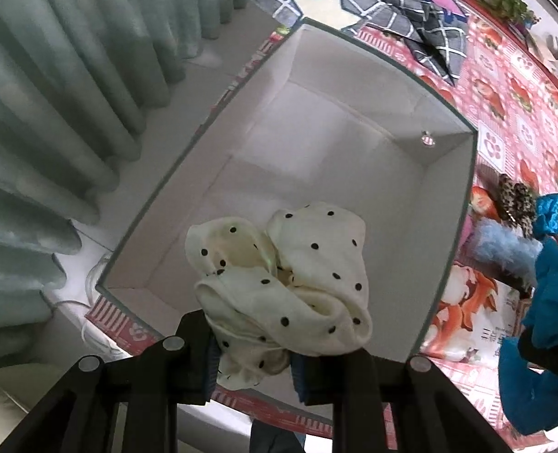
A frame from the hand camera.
Give the depth of pixel (131, 36) relative to the camera. [millimetres] Leave out the unit.
508
Is pixel (296, 204) at less than 100 mm from the camera? (Y/N)
N
Distance of pixel (184, 64) from the lens? [millimetres] Leave out the unit.
902
How far does the camera sit from pixel (303, 349)? [millimetres] Leave out the unit.
74
For this image, determine the depth of pixel (401, 104). [millimetres] Leave out the unit.
253
Work out which of pixel (269, 61) and pixel (100, 178) is closer to the camera.
pixel (269, 61)
